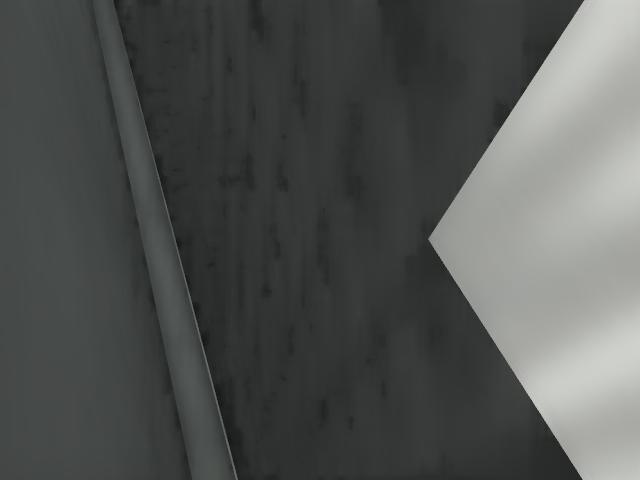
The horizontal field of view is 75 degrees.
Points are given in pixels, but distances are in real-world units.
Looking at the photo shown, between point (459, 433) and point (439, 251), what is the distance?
4.8 cm

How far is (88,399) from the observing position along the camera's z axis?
6.96 inches

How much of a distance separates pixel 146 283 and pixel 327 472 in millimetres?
869

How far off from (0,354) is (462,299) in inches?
4.35

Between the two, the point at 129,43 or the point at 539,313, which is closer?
the point at 539,313

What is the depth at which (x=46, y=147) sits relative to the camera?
20.9 centimetres

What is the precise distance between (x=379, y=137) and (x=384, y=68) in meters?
0.017

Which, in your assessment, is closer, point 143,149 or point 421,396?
point 421,396

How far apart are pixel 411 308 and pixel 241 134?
17.4 cm

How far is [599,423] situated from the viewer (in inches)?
2.71

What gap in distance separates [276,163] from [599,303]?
0.512ft

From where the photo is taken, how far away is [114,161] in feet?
2.669

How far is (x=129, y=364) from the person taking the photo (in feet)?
1.109

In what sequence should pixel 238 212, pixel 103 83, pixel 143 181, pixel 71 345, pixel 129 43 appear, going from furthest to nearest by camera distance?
pixel 143 181, pixel 129 43, pixel 103 83, pixel 238 212, pixel 71 345

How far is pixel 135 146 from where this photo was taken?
1662 mm

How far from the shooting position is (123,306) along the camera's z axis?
39.1 cm

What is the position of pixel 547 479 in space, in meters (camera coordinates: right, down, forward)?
(0.045, 0.047, 0.082)

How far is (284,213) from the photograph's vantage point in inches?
8.04

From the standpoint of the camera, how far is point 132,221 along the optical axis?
1.005m

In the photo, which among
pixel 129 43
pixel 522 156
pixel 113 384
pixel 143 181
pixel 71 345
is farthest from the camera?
pixel 143 181

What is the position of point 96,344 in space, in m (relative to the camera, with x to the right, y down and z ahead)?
(-0.118, 0.055, 0.221)

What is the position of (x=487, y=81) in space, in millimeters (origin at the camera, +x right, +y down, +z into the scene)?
(30, -29, 75)
